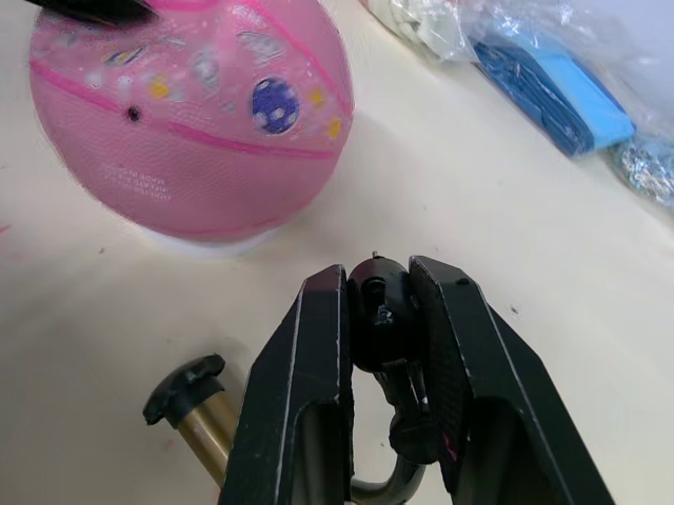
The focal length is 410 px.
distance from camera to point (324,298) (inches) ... 3.0
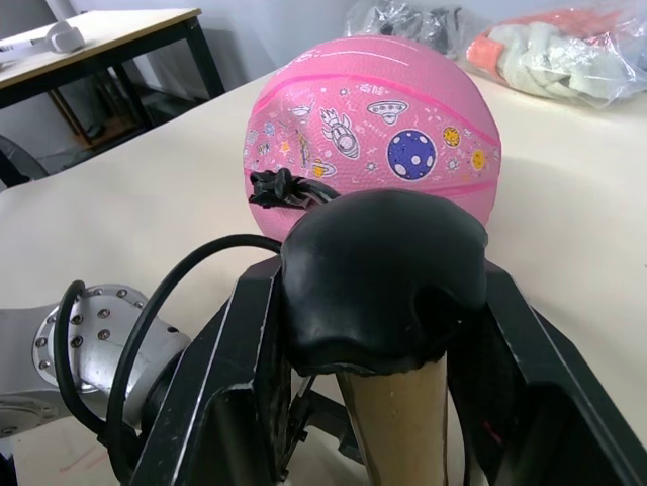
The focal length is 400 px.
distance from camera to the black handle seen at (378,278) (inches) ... 2.5
